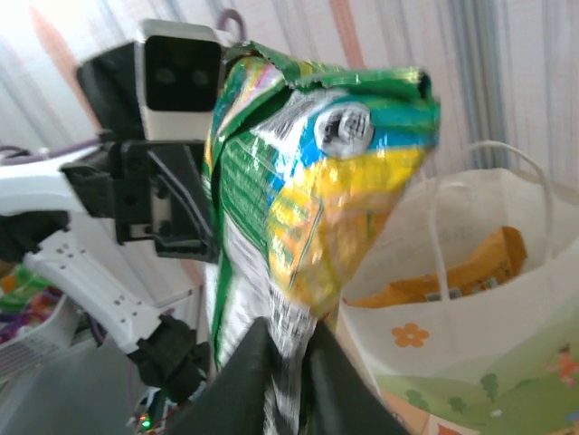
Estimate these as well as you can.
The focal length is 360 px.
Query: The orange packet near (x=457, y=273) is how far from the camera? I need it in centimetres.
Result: 30.9 cm
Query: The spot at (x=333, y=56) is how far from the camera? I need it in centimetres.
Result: 72.9 cm
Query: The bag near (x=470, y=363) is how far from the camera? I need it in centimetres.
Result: 25.7 cm
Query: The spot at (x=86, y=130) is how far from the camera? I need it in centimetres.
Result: 70.6 cm
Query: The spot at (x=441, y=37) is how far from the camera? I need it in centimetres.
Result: 74.5 cm
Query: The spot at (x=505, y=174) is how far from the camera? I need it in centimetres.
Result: 34.5 cm
